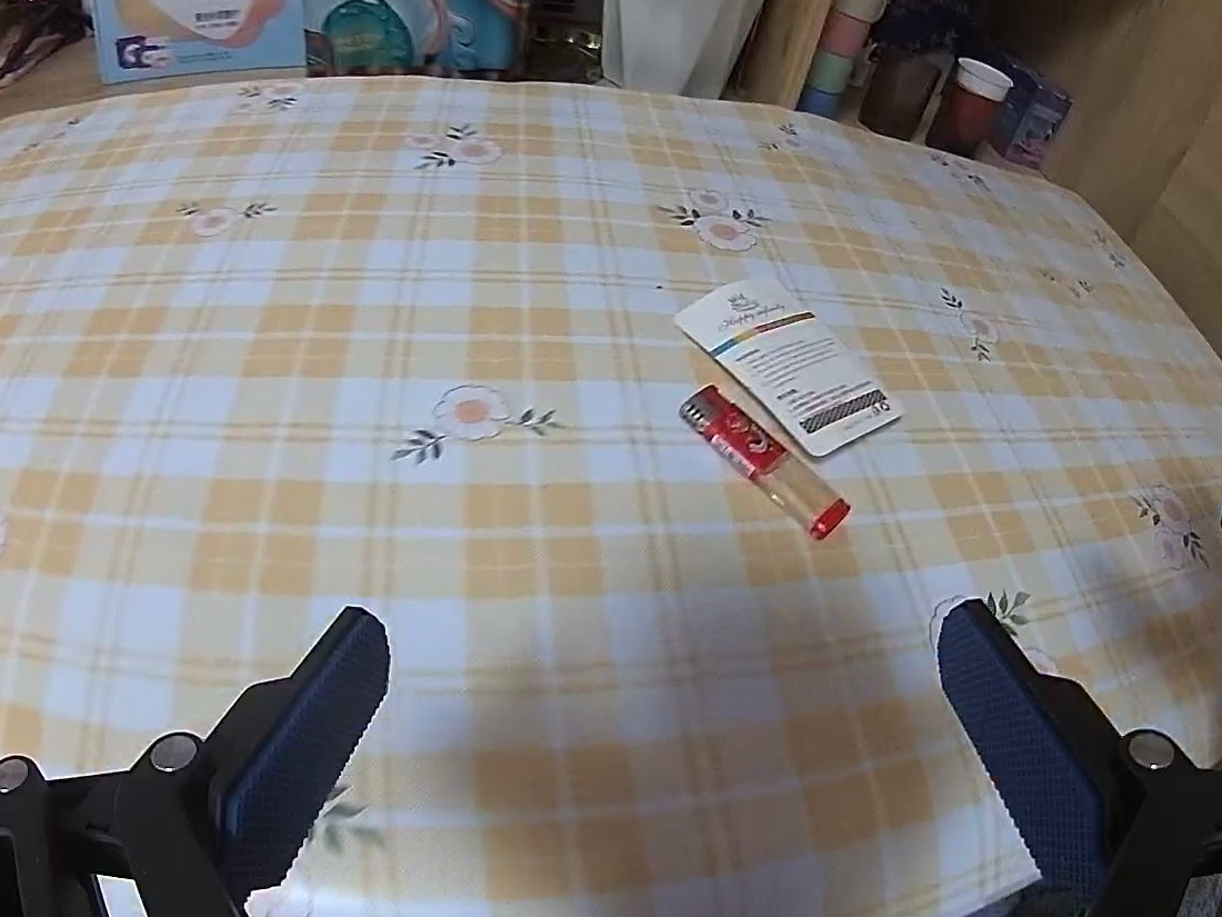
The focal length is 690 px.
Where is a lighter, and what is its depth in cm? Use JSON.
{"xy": [752, 452], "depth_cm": 28.5}
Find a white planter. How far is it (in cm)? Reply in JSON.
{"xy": [678, 17], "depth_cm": 52.3}
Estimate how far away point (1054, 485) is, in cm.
32.9
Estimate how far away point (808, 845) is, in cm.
18.9
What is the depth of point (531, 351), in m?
0.31
